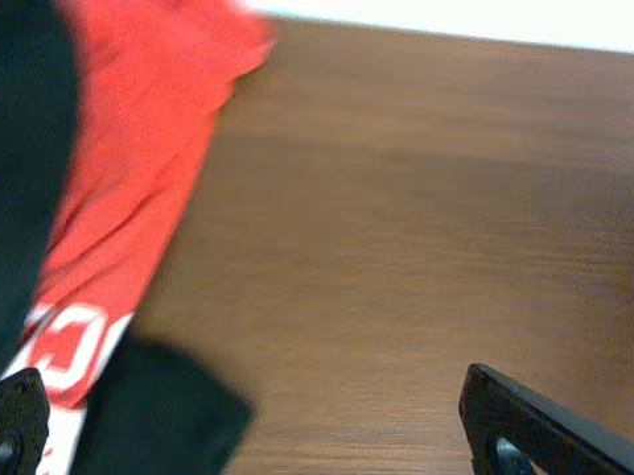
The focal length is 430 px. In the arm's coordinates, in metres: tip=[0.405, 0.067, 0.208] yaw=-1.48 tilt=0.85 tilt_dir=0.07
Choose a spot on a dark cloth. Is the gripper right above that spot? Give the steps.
Dark cloth: at (167, 420)
Where the gripper would land: (244, 405)
Gap right in the image ≈ -0.050 m
Gap up in the image ≈ -0.009 m
Image right, in the arm's axes = (cos(yaw), sin(yaw)) = (cos(-1.48), sin(-1.48)) = (0.091, -0.996)
Image up, in the arm's axes = (-sin(yaw), cos(yaw)) = (0.996, 0.091)
Move = gap right * image right + gap up * image up = -0.050 * (0.091, -0.996) + (-0.009) * (0.996, 0.091) = (-0.014, 0.049) m
New position = tip + move = (0.405, 0.067) + (-0.014, 0.049) = (0.391, 0.116) m
Distance to move = sqrt((-0.014)^2 + 0.049^2) = 0.051 m
Lined up (within 0.02 m)? 0.051 >= 0.02, so no
